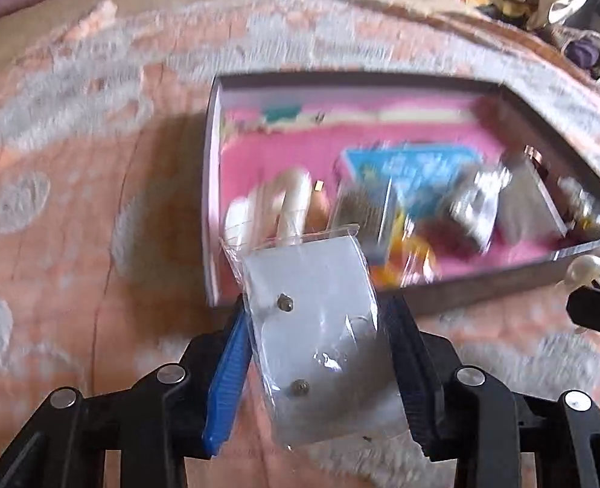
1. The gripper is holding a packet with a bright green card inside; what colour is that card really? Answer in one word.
White
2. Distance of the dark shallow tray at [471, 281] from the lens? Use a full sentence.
The distance between the camera and the dark shallow tray at [471, 281] comes out to 172 millimetres.
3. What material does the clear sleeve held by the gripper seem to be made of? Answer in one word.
Plastic
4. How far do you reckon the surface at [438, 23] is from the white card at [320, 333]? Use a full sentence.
The white card at [320, 333] lies at a distance from the surface at [438, 23] of about 698 millimetres.
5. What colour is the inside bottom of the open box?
Pink
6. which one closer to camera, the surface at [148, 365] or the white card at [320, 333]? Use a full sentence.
Out of the surface at [148, 365] and the white card at [320, 333], closest to the camera is the white card at [320, 333].
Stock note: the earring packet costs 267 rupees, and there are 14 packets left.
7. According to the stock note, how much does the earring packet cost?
267 rupees
